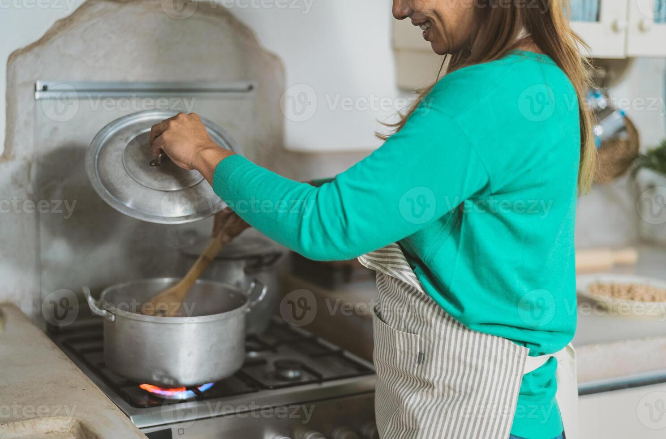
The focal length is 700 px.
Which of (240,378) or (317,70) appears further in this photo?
(317,70)

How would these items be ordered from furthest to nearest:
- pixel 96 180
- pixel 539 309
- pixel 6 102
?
pixel 6 102
pixel 96 180
pixel 539 309

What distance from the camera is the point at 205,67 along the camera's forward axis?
59.5 inches

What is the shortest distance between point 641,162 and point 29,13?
5.34ft

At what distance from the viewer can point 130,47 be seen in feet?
4.69

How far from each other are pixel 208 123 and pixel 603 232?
53.6 inches

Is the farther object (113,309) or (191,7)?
(191,7)

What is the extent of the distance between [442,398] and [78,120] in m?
0.93

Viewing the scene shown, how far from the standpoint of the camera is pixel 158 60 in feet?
4.80

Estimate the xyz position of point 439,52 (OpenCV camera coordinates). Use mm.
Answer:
(134, -211, 881)

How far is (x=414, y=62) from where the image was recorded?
5.62 ft

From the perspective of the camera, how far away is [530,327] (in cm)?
85

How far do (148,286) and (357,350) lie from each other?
0.44 meters

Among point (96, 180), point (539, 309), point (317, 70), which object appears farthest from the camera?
point (317, 70)

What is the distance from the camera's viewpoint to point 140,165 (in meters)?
1.10

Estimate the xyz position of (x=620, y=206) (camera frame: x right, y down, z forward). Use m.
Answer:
(0.86, -0.04, 2.09)

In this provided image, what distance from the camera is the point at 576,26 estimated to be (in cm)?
157

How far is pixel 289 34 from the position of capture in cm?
159

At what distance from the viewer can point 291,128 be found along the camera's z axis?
5.36 feet

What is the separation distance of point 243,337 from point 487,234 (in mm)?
527

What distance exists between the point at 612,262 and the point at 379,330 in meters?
1.16

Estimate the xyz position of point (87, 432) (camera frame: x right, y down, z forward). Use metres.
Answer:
(-0.30, 0.26, 0.84)

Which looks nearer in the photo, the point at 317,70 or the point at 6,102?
the point at 6,102
